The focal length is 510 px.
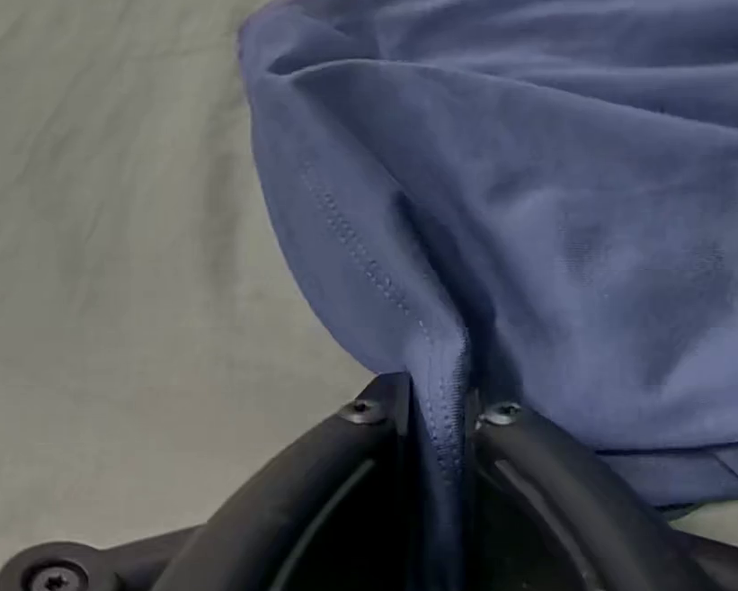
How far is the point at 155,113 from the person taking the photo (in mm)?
150

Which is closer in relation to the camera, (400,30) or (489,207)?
(489,207)

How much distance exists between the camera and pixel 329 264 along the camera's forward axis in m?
0.12

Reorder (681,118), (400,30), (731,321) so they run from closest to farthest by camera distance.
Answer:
1. (731,321)
2. (681,118)
3. (400,30)

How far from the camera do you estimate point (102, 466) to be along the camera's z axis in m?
0.11

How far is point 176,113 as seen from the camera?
0.15 m

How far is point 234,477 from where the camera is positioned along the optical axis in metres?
0.11

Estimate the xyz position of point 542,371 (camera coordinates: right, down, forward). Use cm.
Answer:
(3.7, 1.8, 10.7)

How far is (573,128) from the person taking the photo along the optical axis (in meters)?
0.12

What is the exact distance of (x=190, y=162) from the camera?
14.1 centimetres

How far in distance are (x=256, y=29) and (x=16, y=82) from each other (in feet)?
0.38

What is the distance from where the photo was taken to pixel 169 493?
0.350 feet

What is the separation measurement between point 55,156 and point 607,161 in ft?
0.56

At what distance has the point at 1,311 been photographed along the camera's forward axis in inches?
5.13

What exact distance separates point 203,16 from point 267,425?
14.8 cm

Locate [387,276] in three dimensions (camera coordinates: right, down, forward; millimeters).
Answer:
(4, -4, 115)

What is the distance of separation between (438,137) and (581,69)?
0.05m

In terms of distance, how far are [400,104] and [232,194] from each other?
0.05 meters

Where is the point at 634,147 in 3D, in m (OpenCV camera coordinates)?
(0.068, -0.036, 0.116)

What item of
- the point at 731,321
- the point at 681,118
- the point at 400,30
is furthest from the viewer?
the point at 400,30

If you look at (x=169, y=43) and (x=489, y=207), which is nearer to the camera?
(x=489, y=207)

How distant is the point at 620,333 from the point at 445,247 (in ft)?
0.15

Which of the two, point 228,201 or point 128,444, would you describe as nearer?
point 128,444
